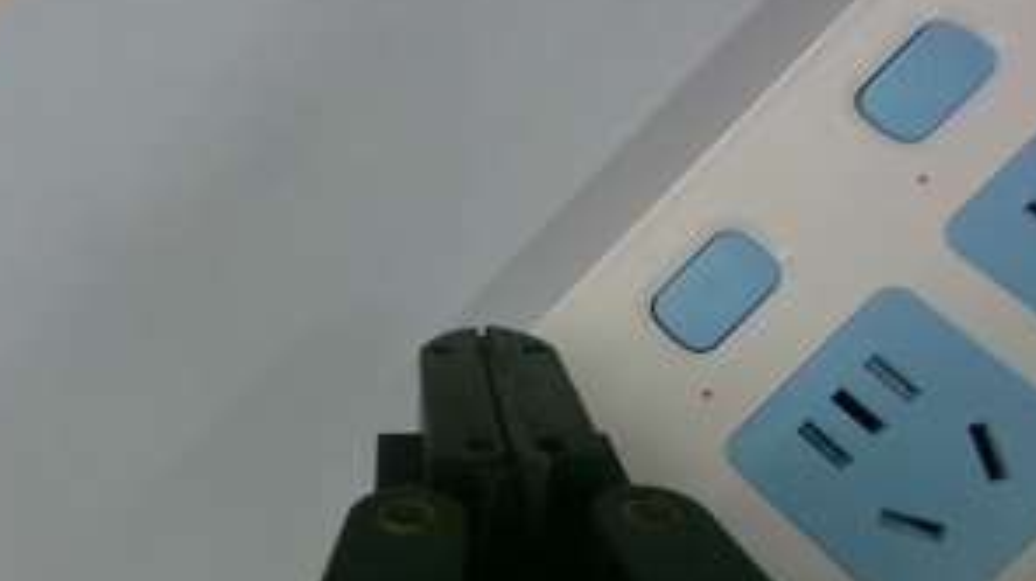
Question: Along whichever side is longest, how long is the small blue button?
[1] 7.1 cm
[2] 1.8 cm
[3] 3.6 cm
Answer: [2]

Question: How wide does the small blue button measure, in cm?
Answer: 1.1 cm

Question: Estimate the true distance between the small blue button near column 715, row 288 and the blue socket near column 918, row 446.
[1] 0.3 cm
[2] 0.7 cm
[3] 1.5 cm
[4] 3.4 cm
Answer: [4]

